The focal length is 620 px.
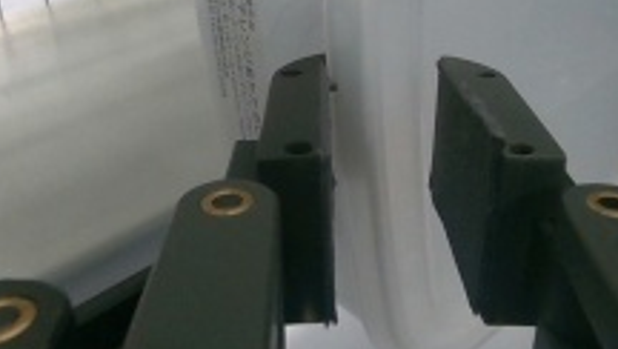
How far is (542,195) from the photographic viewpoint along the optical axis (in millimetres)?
78

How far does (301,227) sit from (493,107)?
0.033 m

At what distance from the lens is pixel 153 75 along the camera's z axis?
32.2 centimetres

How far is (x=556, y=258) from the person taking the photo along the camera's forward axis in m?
0.074

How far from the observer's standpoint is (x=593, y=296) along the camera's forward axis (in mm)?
62

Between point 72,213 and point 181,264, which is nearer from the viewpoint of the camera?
point 181,264

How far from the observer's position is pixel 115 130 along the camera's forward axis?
29.7 centimetres

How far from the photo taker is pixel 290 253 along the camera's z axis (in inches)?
3.28

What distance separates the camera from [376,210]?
0.117 m

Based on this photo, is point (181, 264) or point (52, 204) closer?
point (181, 264)

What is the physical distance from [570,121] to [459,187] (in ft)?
0.322

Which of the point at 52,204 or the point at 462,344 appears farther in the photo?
the point at 52,204

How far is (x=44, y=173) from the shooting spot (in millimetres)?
275

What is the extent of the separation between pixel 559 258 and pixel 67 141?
0.845 ft

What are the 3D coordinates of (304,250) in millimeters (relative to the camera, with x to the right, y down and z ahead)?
(0, 10, 83)

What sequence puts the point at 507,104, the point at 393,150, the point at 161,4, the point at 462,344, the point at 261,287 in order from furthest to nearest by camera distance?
the point at 161,4 > the point at 462,344 > the point at 393,150 > the point at 507,104 > the point at 261,287

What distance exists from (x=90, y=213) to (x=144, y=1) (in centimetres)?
14.6

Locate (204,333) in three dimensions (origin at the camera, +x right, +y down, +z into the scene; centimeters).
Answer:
(-0.9, 1.4, 5.6)

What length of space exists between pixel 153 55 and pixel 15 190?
10.2cm

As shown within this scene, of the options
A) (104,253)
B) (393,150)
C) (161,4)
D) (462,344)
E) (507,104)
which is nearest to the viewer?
(507,104)

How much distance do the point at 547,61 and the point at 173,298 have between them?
0.132 m

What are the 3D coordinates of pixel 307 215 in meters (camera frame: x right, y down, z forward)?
(0.000, 0.005, 0.082)

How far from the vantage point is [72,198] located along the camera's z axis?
27.0 centimetres
